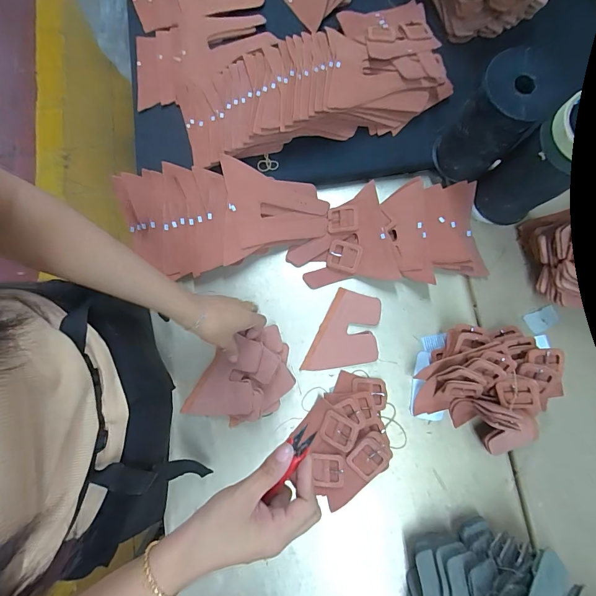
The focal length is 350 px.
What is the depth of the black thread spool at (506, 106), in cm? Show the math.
Edges: (542, 52), (445, 181)
Real span ~ 23.4 cm
Span in pixels = sqrt((542 - 445)**2 + (181 - 52)**2) = 161 px
Distance = focal length * real span / span in pixels = 350 * 23.4 / 161 = 50.9 cm
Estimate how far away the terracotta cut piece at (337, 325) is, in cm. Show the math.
Edges: (340, 287), (340, 368)
Real span ~ 13.0 cm
Span in pixels = 368 - 287 = 81 px
Distance = focal length * real span / span in pixels = 350 * 13.0 / 81 = 56.2 cm
